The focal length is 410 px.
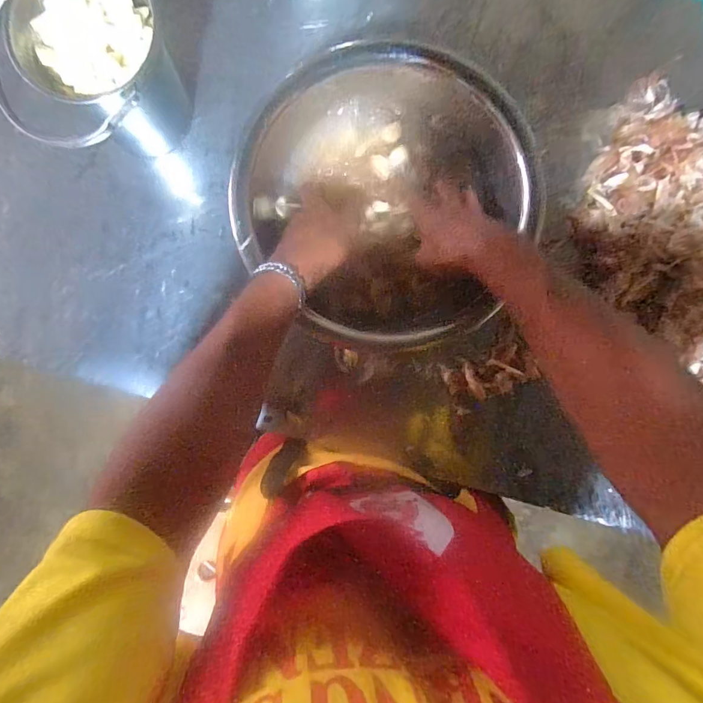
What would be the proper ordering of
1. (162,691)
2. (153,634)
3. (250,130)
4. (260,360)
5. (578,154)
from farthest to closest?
(578,154), (250,130), (260,360), (153,634), (162,691)

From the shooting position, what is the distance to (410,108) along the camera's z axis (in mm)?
465

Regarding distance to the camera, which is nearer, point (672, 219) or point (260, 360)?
point (260, 360)

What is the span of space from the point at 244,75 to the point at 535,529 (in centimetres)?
138.8

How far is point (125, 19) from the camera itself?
0.37m

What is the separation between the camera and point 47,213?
18.72 inches

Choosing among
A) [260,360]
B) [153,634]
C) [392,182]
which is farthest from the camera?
[392,182]

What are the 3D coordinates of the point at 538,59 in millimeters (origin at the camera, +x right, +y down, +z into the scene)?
(224, -354, 521)

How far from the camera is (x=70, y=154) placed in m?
0.47

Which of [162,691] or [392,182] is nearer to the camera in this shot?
[162,691]

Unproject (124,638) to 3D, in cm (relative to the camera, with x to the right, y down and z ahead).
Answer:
(-10.9, 13.7, 18.8)

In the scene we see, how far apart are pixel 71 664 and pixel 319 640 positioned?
0.11 m

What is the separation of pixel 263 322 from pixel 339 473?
0.605 ft

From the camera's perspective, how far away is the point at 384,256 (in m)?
0.46

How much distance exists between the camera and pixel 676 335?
1.577 feet

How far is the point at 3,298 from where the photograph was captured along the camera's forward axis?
47.1cm

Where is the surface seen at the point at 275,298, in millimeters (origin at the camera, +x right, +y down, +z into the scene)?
(-62, -42, 324)

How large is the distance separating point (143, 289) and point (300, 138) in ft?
0.82

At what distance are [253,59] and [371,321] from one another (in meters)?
0.35

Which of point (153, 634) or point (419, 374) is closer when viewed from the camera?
point (153, 634)

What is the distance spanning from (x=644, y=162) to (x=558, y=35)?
191 millimetres

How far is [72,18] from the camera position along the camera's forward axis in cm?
37.1

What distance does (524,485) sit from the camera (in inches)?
19.65
